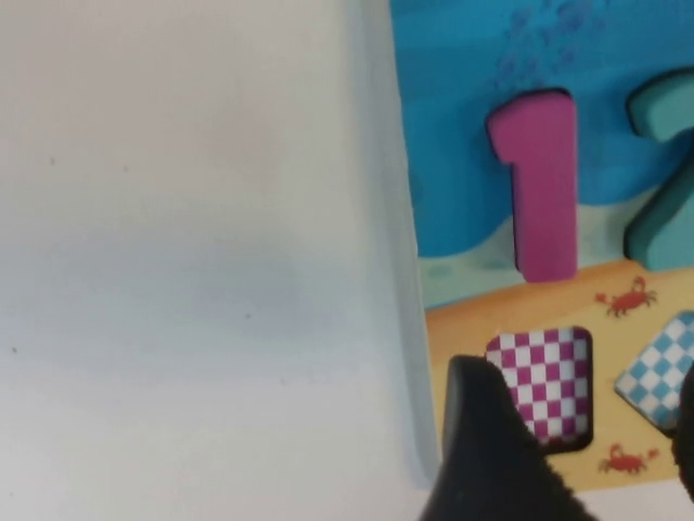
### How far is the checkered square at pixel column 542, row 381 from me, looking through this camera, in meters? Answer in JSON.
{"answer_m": 0.160}

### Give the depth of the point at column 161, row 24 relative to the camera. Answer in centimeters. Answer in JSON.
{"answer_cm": 13.3}

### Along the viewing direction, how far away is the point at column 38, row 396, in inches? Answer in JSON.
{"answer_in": 6.4}

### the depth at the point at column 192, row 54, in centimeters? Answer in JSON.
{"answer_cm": 13.5}

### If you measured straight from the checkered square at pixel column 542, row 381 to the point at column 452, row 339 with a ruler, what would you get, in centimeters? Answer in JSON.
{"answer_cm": 2.7}

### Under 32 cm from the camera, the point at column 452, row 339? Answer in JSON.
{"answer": true}

